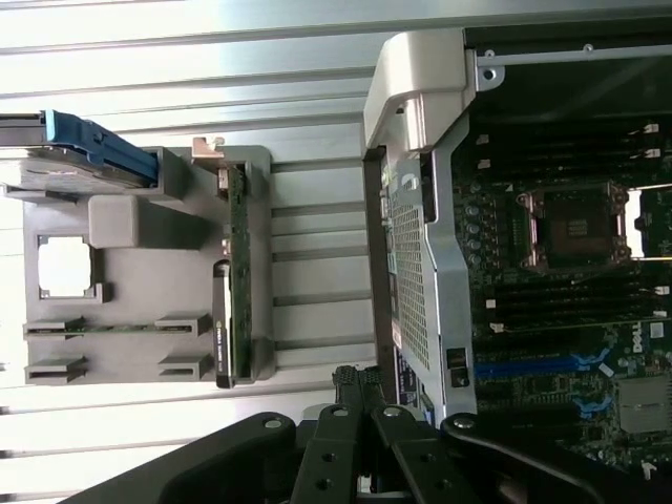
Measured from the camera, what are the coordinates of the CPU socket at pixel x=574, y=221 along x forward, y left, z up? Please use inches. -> (13.9, -8.1, 1.2)
